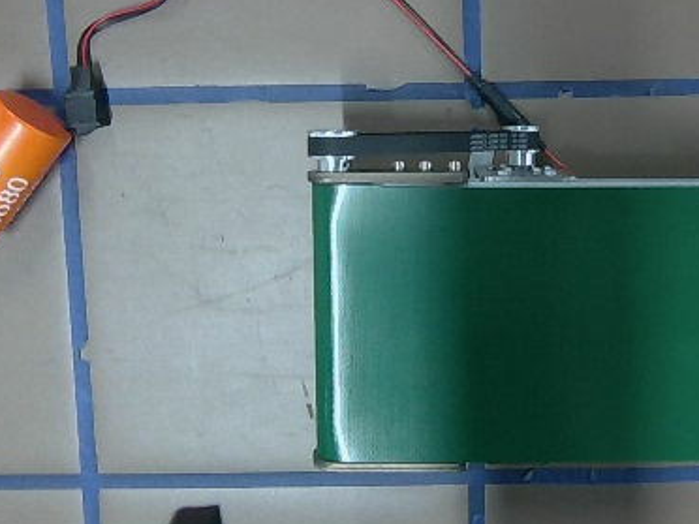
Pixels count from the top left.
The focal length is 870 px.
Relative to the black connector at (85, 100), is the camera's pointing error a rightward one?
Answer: Yes
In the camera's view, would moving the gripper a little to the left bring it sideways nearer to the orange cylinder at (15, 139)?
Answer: Yes
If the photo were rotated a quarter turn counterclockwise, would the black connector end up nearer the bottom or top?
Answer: Bottom
